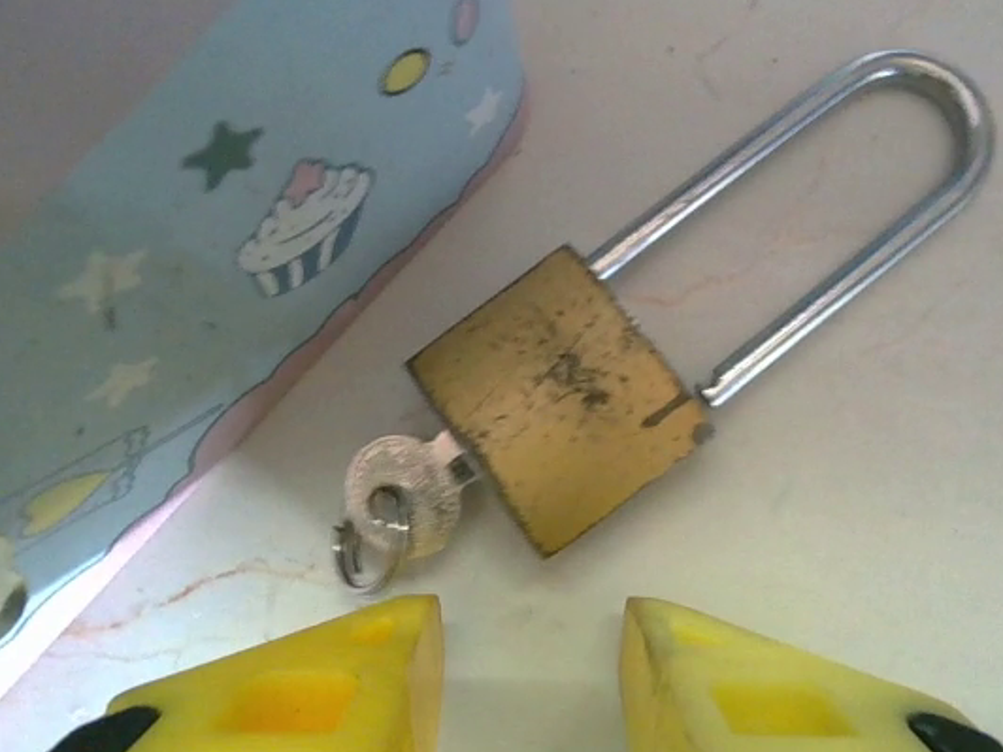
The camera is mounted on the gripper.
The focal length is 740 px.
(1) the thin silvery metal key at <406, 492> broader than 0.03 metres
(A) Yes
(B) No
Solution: B
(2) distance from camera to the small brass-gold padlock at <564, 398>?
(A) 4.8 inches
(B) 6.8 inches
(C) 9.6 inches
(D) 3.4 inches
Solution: D
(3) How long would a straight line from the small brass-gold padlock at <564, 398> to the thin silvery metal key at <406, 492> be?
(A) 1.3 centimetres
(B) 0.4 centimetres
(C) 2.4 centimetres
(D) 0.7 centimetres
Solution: C
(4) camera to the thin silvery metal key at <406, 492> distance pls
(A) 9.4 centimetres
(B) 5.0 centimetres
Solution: A
